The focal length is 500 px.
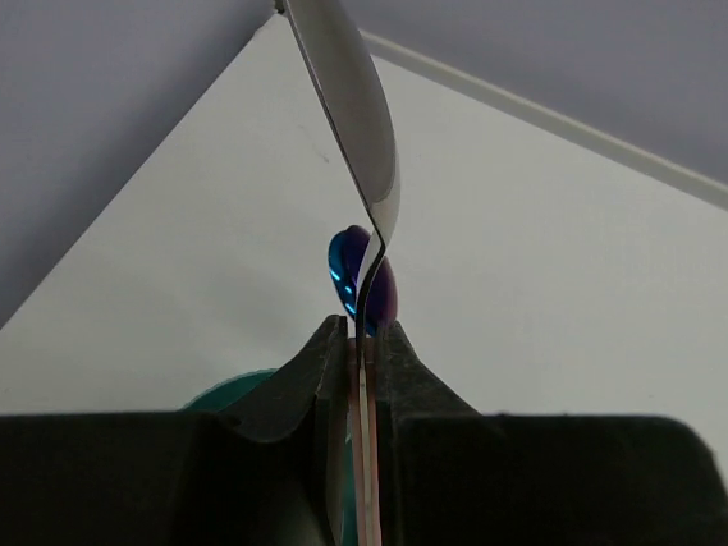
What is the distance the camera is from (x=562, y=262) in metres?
0.405

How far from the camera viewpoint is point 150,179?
1.370 ft

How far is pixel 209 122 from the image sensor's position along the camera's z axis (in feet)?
1.460

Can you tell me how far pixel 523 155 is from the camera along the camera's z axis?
45.0 centimetres

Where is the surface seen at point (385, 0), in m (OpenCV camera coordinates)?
(0.021, -0.263, 0.479)

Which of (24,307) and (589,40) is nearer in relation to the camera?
(24,307)

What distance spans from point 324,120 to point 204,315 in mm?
204

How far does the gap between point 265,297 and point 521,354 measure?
0.196 metres

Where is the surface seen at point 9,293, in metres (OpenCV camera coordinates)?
(-0.268, 0.015, 0.386)

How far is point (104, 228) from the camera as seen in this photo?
0.397 m

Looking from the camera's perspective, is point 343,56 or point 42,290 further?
point 42,290

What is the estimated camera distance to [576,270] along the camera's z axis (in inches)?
15.82

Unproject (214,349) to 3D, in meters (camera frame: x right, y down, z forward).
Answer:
(-0.107, 0.055, 0.361)

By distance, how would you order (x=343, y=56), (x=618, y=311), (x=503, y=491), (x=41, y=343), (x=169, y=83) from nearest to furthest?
(x=503, y=491) < (x=343, y=56) < (x=41, y=343) < (x=618, y=311) < (x=169, y=83)

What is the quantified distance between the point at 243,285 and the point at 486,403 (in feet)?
0.652

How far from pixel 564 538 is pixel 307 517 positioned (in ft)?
0.134

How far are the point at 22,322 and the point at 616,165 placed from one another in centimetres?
50.3

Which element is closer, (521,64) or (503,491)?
(503,491)

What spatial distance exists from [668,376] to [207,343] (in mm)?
344

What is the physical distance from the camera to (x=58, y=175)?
0.388 metres

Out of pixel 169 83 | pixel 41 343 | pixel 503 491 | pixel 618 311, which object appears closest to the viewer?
pixel 503 491

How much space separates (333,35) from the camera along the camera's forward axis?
99 millimetres

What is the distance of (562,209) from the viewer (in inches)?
16.82
